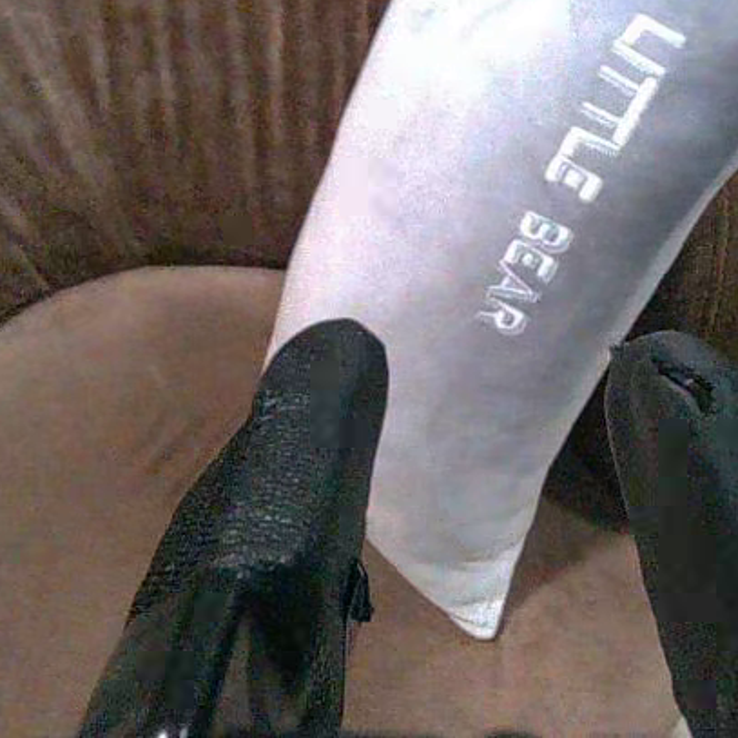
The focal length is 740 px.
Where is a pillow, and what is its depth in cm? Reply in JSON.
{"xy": [561, 95], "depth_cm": 35.0}
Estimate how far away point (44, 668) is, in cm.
45.0
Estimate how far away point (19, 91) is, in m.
0.623
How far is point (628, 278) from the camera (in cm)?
37.8
